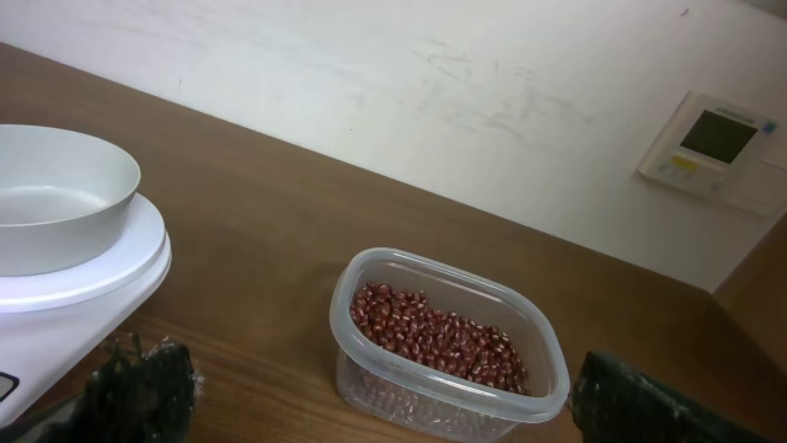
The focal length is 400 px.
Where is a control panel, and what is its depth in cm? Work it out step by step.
Position in the image: (712, 147)
Edges: (706, 198), (741, 109)
Span in the image = √((741 − 706)² + (198 − 109)²) = 96 px
Actual span ≈ 12.8 cm
Depth = focal length × actual span / span in the image = 400 × 12.8 / 96 = 53.3 cm
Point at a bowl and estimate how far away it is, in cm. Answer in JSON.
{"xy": [51, 196], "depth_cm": 28.9}
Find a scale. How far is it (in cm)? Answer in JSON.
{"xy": [91, 277], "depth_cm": 24.6}
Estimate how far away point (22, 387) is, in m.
0.200
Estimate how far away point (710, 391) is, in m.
0.425
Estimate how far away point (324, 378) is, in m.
0.286
